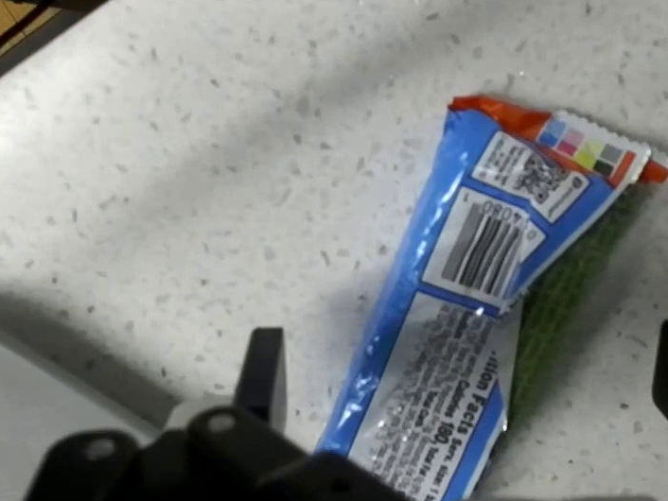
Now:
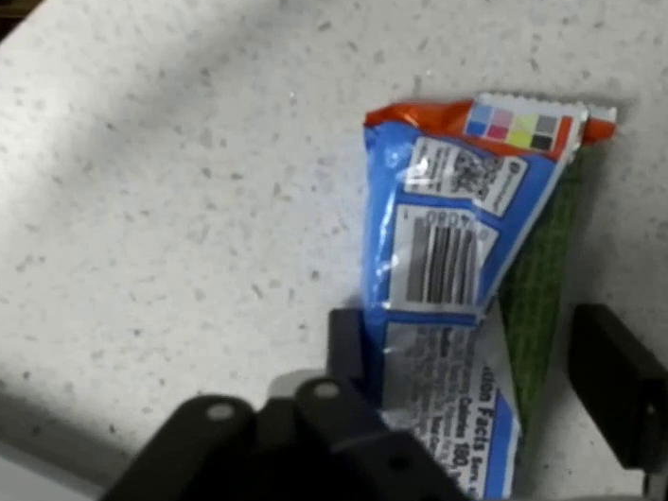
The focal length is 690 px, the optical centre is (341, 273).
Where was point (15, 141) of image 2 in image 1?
[121, 83]
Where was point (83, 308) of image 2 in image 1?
[157, 252]
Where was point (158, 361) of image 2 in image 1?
[219, 312]
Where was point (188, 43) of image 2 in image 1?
[302, 15]
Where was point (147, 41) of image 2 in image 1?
[263, 6]
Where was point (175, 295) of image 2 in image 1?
[247, 251]
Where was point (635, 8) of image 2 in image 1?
out of view
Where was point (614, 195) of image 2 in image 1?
out of view
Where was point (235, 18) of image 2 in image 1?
out of view
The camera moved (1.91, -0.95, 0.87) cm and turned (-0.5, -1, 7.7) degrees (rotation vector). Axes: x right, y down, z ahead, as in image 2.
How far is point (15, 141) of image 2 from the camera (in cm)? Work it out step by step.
Match in image 1: (121, 83)
Lens distortion: small
With the camera's turn undone = (121, 83) rotated by (0.5, 1, -7.7) degrees = (110, 108)
Disparity in x = 110 − 15 = 95 px
Pixels from centre = 110 − 341 = -231 px
Depth = (focal length × move right − pixels from centre × move ahead) ÷ disparity = (690 × 1.91 − (-231) × 0.87) ÷ 95 = (1317.9 − (-200.97)) ÷ 95 = 1518.87 ÷ 95 = 16.0 cm
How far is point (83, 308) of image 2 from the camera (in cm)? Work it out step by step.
Match in image 1: (157, 252)
Lens distortion: small
With the camera's turn undone = (157, 252) rotated by (0.5, 1, -7.7) degrees = (168, 270)
Disparity in x = 168 − 83 = 85 px
Pixels from centre = 168 − 341 = -173 px
Depth = (focal length × move right − pixels from centre × move ahead) ÷ disparity = (690 × 1.91 − (-173) × 0.87) ÷ 85 = (1317.9 − (-150.51)) ÷ 85 = 1468.41 ÷ 85 = 17.3 cm
